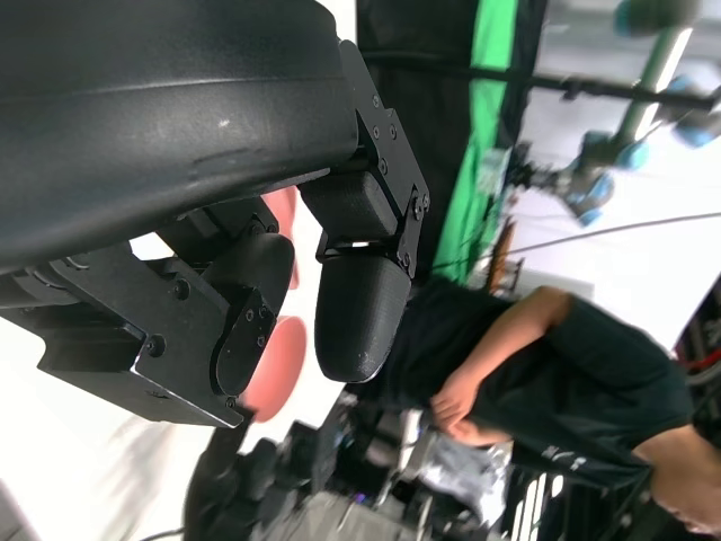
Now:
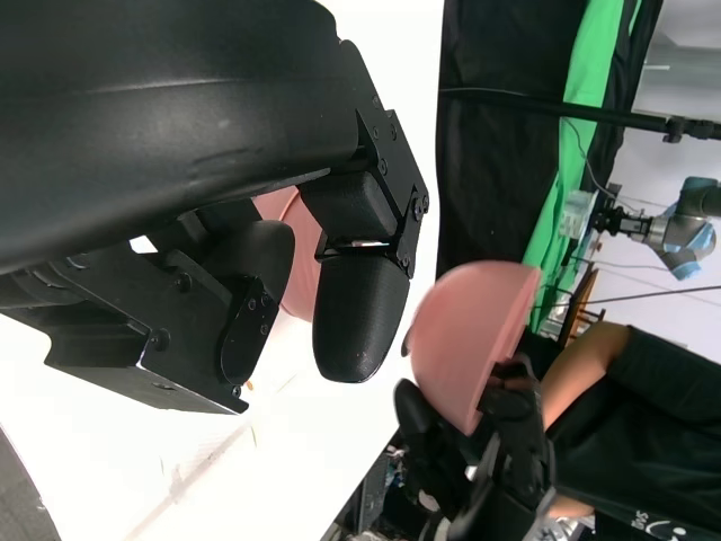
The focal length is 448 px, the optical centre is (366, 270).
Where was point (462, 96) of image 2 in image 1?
[380, 61]
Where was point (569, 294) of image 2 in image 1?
[491, 246]
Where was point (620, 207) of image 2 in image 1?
[531, 162]
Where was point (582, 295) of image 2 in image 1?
[503, 247]
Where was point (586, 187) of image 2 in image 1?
[501, 144]
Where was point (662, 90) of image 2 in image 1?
[561, 49]
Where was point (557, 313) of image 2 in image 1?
[482, 266]
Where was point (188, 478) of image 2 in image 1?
[148, 451]
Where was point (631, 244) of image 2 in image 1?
[542, 196]
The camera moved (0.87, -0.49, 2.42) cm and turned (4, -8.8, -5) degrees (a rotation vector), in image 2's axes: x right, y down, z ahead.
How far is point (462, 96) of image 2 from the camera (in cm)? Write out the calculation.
In image 1: (380, 61)
Lens distortion: small
Without the rotation = (380, 61) rotated by (-4, 8.8, 5) degrees = (465, 99)
Shift in x = 465 − 462 = 3 px, too small to triangulate
Depth ≈ 88.5 cm
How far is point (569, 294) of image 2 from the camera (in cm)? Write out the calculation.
In image 1: (491, 246)
Lens distortion: small
Without the rotation = (491, 246) rotated by (-4, 8.8, 5) degrees = (569, 292)
Shift in y = 292 − 294 = -2 px, too small to triangulate
Depth ≈ 138.5 cm
